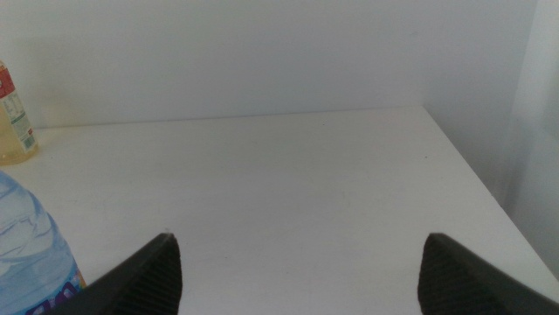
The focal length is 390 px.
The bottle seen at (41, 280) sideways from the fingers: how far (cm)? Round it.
left 15

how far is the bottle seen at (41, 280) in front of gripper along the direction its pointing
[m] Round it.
0.09

